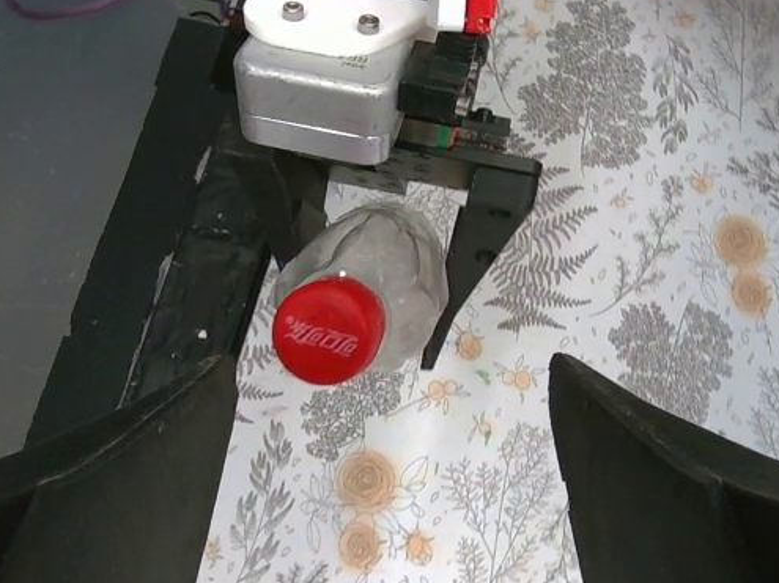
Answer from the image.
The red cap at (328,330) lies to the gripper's left.
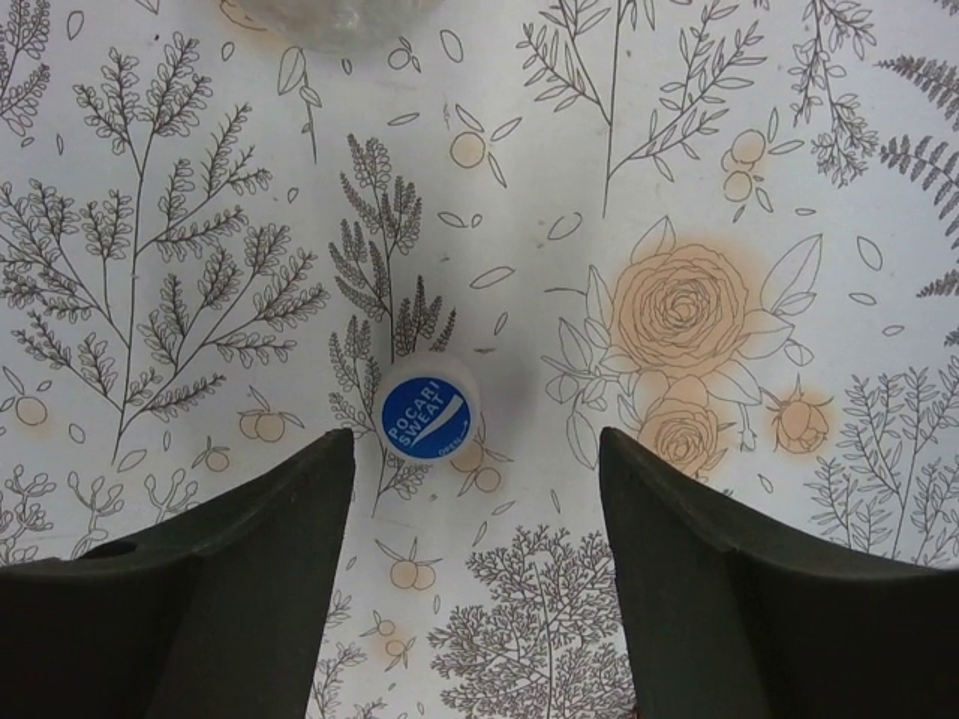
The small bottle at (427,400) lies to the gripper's left.
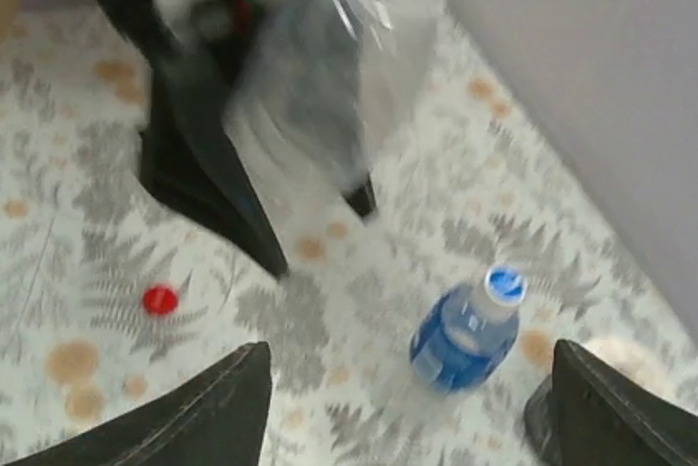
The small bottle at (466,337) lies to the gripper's right.
